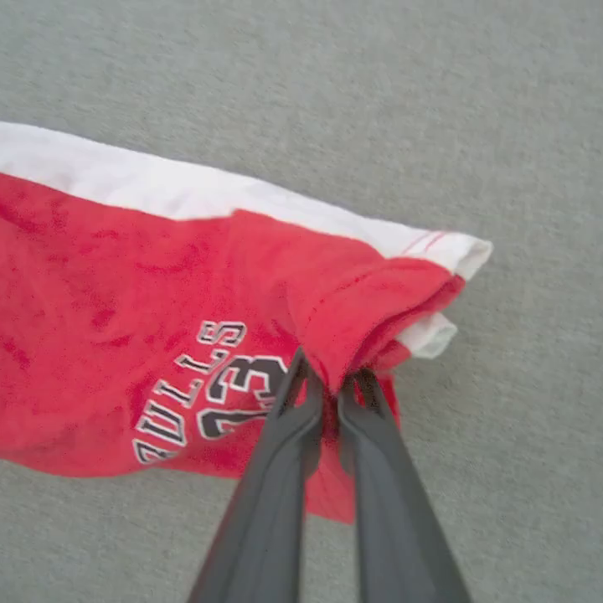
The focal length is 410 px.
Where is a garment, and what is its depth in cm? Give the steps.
Position in the image: (69, 290)
Opposite edges: (83, 476), (151, 156)
Size in the image = √((151 - 83)² + (476 - 156)²) = 327 px
Physical size ≈ 14.4 cm
Depth = focal length · physical size / size in the image = 410 · 14.4 / 327 = 18.1 cm
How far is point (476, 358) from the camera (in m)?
0.177
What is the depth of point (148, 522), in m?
0.178
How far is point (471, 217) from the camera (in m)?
0.188
